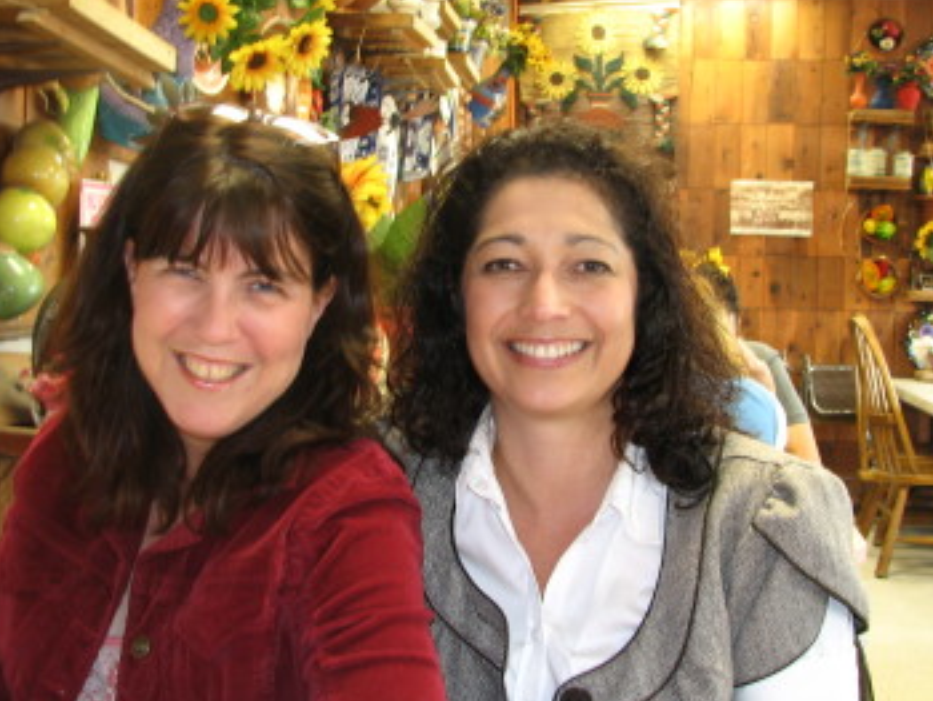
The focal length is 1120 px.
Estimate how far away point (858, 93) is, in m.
6.164
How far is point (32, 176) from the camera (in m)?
1.508
